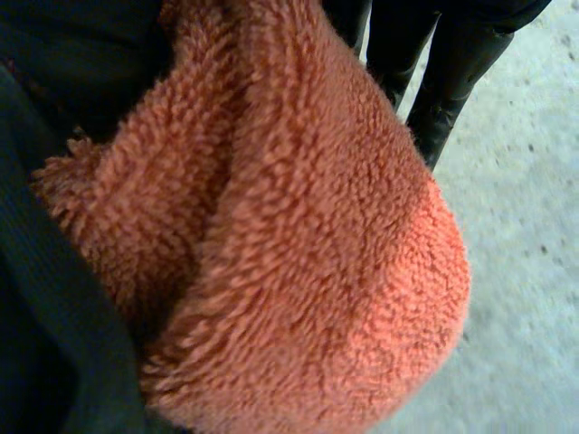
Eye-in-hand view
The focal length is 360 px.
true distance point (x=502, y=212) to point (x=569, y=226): 8 centimeters
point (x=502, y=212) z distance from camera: 45 centimeters
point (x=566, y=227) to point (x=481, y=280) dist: 12 centimeters
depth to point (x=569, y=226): 43 centimeters
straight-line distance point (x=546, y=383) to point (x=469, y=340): 9 centimeters
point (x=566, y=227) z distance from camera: 43 centimeters
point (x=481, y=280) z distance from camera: 44 centimeters
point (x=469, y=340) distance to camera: 43 centimeters
